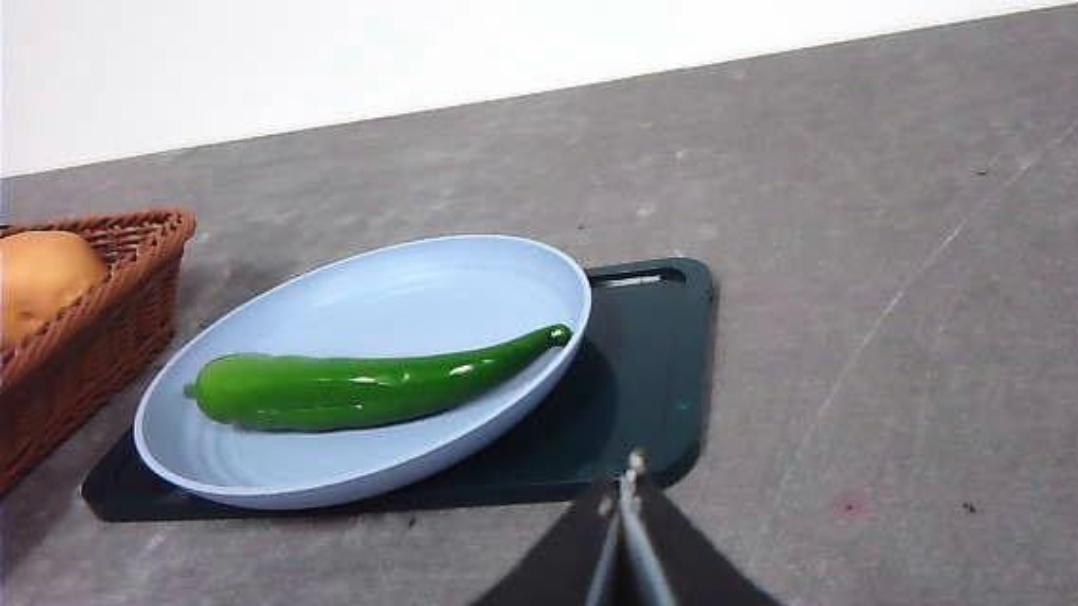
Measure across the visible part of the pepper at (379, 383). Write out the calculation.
Actual span ~ 13.7 cm
Endpoints: (196, 400), (521, 370)
Span in the image = sqrt((521 - 196)**2 + (400 - 370)**2) = 326 px
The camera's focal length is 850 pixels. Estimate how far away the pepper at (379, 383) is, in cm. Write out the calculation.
Distance = focal length * actual span / span in the image = 850 * 13.7 / 326 = 35.7 cm
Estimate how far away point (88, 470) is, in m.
0.393
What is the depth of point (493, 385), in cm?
36.1
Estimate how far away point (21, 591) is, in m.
0.331
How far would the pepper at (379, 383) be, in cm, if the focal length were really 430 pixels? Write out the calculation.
Distance = focal length * actual span / span in the image = 430 * 13.7 / 326 = 18.1 cm
